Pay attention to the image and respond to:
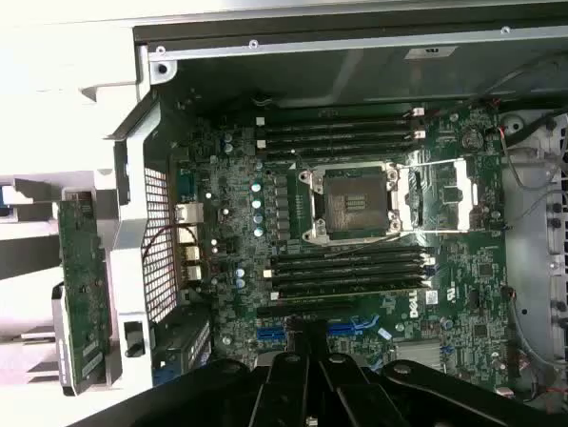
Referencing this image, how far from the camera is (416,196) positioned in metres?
0.350

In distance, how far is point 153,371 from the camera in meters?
0.206

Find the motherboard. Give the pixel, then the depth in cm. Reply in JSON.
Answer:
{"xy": [222, 227], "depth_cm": 35.0}

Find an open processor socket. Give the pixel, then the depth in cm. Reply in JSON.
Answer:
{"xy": [359, 203], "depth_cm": 35.1}

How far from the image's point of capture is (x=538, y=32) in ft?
0.680

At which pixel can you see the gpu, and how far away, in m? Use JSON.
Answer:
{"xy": [83, 282], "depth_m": 0.308}

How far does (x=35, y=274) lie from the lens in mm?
362

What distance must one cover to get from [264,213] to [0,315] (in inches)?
10.94

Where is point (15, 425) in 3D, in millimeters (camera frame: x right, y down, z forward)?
(-262, 207, 360)

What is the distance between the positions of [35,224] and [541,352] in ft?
1.684

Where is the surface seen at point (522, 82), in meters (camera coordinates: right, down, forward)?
(0.199, -0.109, 0.309)

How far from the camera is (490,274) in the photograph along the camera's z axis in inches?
13.91

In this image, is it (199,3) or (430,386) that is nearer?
(430,386)

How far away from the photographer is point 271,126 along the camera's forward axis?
13.54 inches

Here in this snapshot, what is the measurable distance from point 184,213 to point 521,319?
34.4cm

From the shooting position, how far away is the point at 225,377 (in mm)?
97

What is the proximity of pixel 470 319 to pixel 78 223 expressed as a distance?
362mm

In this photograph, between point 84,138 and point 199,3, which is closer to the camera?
point 199,3

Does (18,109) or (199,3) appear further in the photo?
(18,109)

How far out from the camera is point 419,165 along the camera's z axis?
1.134ft
